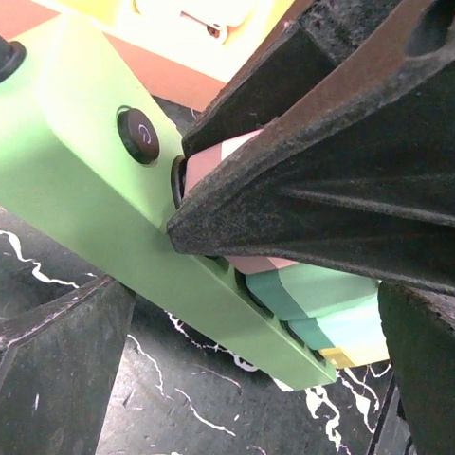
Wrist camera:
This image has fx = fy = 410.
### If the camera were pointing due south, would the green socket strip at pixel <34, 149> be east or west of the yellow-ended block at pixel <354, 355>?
east

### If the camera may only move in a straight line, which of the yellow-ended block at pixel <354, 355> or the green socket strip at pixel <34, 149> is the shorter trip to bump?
the green socket strip

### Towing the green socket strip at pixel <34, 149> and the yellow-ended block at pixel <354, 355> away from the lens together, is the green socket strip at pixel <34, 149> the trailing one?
yes

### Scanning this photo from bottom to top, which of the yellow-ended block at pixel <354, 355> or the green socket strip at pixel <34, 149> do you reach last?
the green socket strip

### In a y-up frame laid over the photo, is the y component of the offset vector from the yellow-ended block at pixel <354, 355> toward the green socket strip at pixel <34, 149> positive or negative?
positive

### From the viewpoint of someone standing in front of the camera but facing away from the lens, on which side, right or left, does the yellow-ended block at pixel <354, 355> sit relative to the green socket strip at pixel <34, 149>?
right

